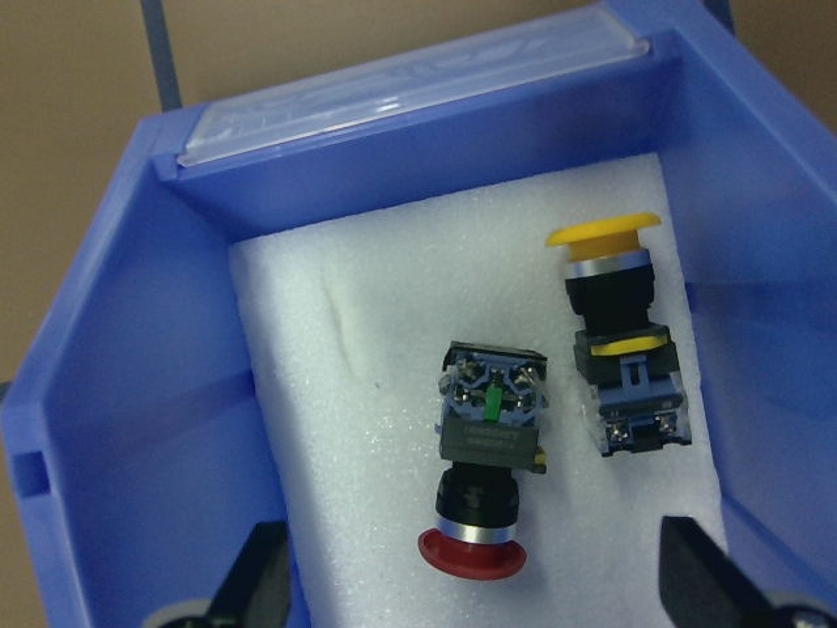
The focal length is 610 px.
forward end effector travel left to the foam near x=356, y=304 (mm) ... 87
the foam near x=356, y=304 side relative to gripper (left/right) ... left
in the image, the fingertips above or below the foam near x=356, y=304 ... below
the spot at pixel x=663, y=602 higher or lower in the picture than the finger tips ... lower
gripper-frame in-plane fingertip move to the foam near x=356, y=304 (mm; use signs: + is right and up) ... (-39, 53)
